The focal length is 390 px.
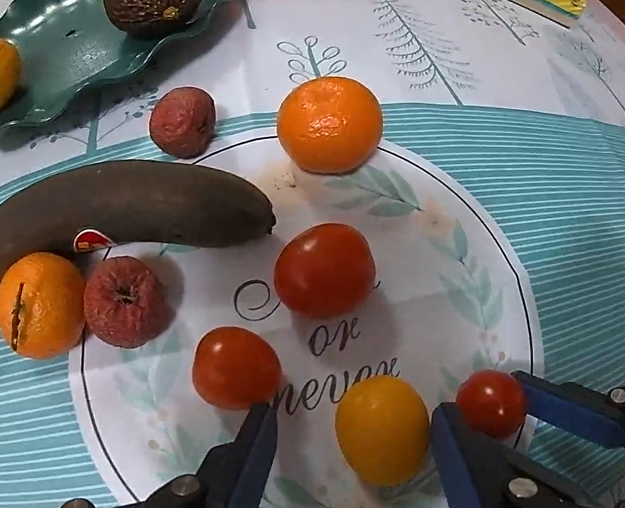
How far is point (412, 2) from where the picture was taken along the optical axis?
0.866ft

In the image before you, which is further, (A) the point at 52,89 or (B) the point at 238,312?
(A) the point at 52,89

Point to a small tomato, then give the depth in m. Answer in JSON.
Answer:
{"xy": [491, 401], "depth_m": 0.116}

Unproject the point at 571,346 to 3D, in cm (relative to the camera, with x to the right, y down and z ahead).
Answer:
(12.2, 4.0, 15.1)

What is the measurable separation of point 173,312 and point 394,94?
0.162 meters

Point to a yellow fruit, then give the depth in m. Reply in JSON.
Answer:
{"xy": [381, 430], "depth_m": 0.105}

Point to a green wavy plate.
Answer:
(60, 51)

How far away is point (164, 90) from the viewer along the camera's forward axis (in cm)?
19.2

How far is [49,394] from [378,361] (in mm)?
133

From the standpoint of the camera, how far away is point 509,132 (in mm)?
206

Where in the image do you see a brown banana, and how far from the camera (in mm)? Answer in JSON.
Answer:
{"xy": [117, 212], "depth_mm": 128}

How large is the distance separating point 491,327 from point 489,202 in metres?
0.066

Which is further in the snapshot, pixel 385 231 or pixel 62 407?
pixel 385 231

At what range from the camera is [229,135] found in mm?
180

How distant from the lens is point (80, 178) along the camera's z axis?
0.420 feet

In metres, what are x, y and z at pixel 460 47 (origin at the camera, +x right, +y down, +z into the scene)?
(0.101, -0.155, 0.240)

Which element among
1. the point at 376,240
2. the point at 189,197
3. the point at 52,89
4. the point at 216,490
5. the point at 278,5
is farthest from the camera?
the point at 278,5

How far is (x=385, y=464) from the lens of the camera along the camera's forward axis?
0.104 meters

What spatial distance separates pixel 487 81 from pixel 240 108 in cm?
16.2

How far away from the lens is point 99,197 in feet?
0.416

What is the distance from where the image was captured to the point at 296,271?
127 millimetres
